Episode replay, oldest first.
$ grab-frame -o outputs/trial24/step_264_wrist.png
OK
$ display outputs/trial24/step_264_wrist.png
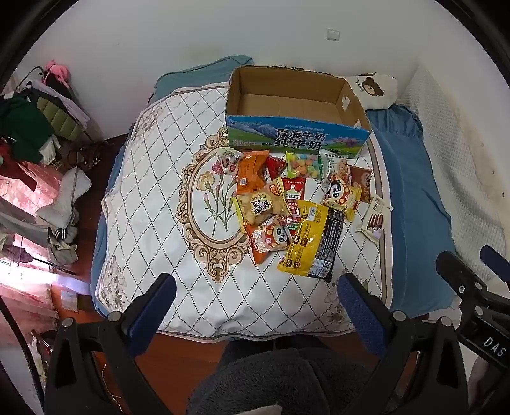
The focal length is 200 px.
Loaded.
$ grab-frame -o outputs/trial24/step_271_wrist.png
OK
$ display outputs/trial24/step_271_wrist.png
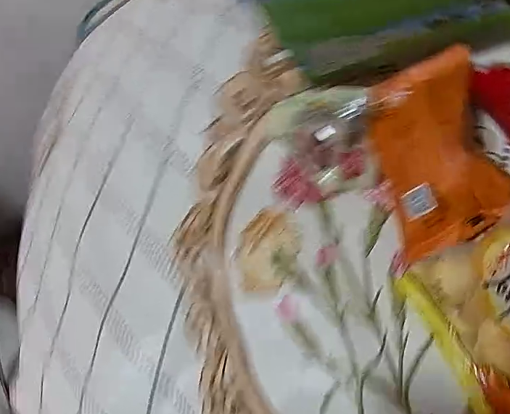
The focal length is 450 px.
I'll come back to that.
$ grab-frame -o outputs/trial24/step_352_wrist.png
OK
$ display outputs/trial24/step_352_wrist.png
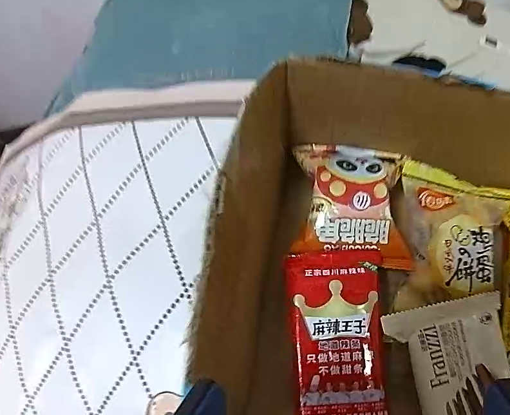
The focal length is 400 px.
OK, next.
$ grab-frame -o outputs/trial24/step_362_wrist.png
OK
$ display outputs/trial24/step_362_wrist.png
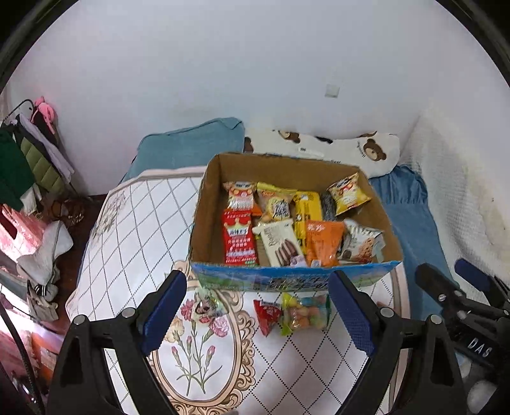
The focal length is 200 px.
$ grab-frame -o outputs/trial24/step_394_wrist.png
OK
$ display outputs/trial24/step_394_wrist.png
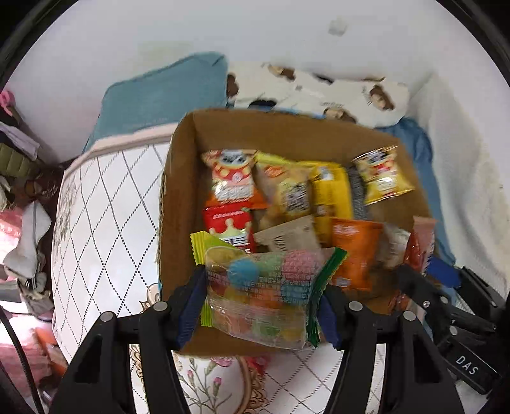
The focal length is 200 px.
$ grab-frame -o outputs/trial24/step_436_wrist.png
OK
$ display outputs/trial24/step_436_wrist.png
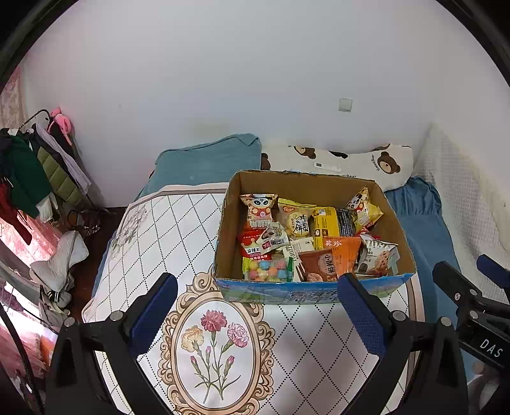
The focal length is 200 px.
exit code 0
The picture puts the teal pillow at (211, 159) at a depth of 1.128 m.
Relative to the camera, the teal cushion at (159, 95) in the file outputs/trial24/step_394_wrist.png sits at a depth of 0.717 m.
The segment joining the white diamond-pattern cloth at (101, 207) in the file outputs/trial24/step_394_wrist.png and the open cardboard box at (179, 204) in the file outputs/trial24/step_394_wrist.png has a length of 0.196 m.
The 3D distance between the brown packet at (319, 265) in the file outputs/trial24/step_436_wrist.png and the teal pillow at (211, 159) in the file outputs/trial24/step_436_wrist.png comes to 0.990 m.
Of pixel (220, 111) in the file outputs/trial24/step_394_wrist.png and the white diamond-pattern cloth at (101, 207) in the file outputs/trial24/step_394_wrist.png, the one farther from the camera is the white diamond-pattern cloth at (101, 207) in the file outputs/trial24/step_394_wrist.png.
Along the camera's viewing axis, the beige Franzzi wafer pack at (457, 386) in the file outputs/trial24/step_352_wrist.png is 0.186 m out.
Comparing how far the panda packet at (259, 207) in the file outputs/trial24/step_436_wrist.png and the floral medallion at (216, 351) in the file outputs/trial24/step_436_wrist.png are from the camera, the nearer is the floral medallion.
